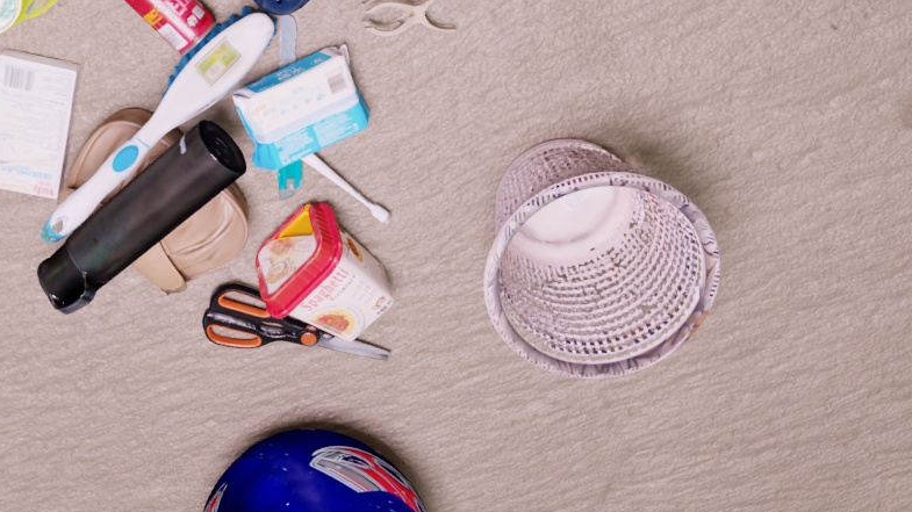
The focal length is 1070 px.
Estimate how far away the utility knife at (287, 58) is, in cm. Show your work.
Edge pixels: (289, 14), (289, 197)
True size across the view ≈ 19.9 cm
Apparent size = 197 − 14 = 183 px
Distance = focal length × true size ÷ apparent size = 1070 × 19.9 ÷ 183 = 116.4 cm
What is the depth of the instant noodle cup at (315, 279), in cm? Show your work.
Edge pixels: (272, 232), (362, 334)
True size across the view ≈ 15.1 cm
Apparent size = √((362 − 272)² + (334 − 232)²) = 136 px
Distance = focal length × true size ÷ apparent size = 1070 × 15.1 ÷ 136 = 118.8 cm
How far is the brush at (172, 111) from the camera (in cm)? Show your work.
Edge pixels: (43, 241), (268, 16)
True size across the view ≈ 32.0 cm
Apparent size = √((268 − 43)² + (241 − 16)²) = 318 px
Distance = focal length × true size ÷ apparent size = 1070 × 32.0 ÷ 318 = 107.7 cm
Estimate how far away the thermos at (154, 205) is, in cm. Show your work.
Edge pixels: (45, 293), (232, 139)
True size across the view ≈ 24.3 cm
Apparent size = √((232 − 45)² + (293 − 139)²) = 242 px
Distance = focal length × true size ÷ apparent size = 1070 × 24.3 ÷ 242 = 107.4 cm
